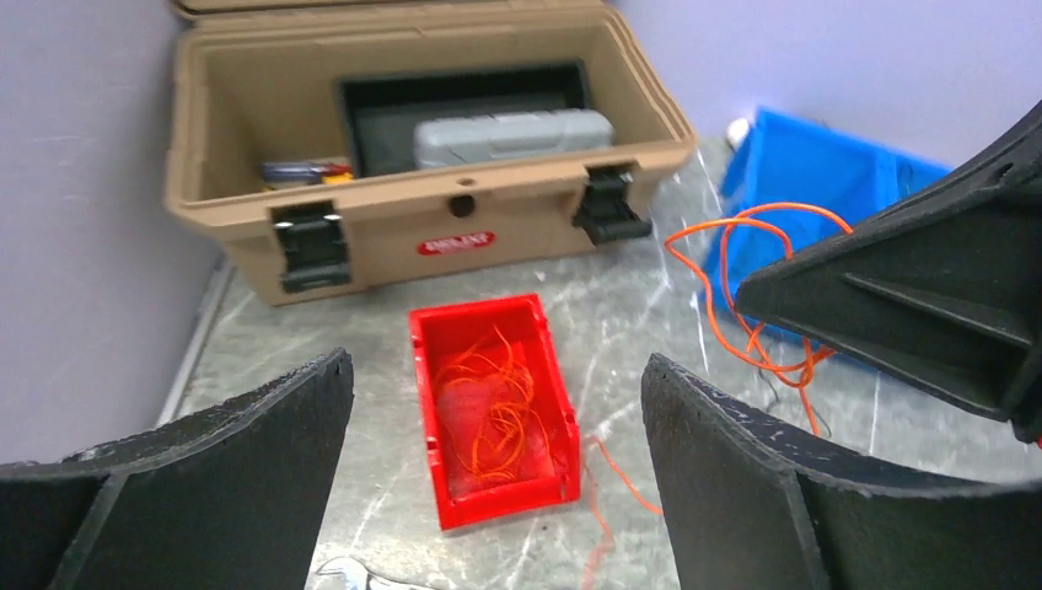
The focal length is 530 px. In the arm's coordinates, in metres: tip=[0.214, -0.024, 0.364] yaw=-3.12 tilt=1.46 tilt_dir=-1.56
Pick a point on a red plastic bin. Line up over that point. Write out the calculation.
Red plastic bin: at (450, 328)
Where the gripper would land: (461, 546)
Error right in the picture ≈ -0.024 m
Error up in the picture ≈ 0.179 m
Picture right, in the arm's axes = (cos(yaw), sin(yaw)) = (cos(-3.12), sin(-3.12)) = (-1.000, -0.022)
Picture up, in the arm's axes = (-sin(yaw), cos(yaw)) = (0.022, -1.000)
Move = error right × picture right + error up × picture up = -0.024 × (-1.000, -0.022) + 0.179 × (0.022, -1.000) = (0.028, -0.178) m
New position = tip + move = (0.214, -0.024) + (0.028, -0.178) = (0.242, -0.202) m
Distance to move = √(0.028² + (-0.178)²) = 0.180 m
Lined up before the move (within 0.02 m)? 0.180 ≥ 0.02, so no
